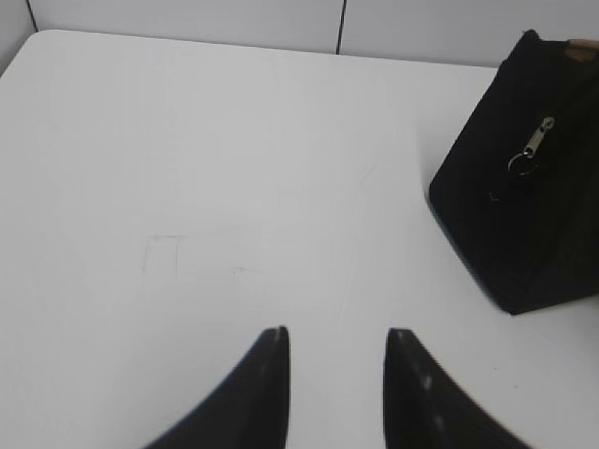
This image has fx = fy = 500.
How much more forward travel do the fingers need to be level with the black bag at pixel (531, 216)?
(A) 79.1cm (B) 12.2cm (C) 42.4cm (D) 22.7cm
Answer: (D) 22.7cm
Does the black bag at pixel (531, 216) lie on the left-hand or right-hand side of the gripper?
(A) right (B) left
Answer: (A) right
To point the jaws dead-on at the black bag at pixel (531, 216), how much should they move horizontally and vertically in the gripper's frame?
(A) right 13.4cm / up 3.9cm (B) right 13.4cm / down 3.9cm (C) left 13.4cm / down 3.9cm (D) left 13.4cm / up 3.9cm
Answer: (B) right 13.4cm / down 3.9cm
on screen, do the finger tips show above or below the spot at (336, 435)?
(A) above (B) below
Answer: (A) above
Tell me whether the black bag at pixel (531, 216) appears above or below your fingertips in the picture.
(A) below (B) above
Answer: (B) above
